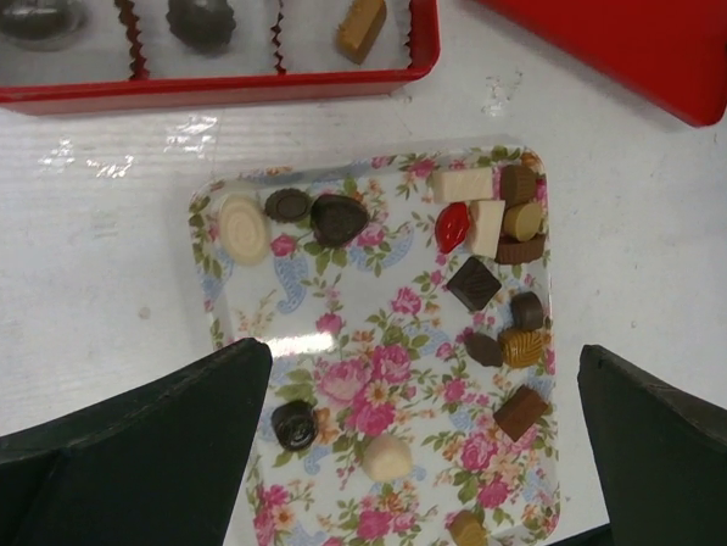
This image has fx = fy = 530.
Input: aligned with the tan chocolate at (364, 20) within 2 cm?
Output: no
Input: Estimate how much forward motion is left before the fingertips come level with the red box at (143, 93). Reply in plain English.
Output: The red box at (143, 93): 11.9 cm.
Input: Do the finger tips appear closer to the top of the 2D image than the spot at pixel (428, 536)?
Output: Yes.
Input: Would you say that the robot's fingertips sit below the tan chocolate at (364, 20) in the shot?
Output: Yes.
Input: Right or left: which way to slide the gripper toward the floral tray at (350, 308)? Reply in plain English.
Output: Pretty sure it's left.
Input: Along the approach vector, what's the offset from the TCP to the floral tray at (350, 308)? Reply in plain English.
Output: That'd be 11.4 cm.
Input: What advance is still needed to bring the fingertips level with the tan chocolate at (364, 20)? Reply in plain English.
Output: Approx. 20.1 cm.
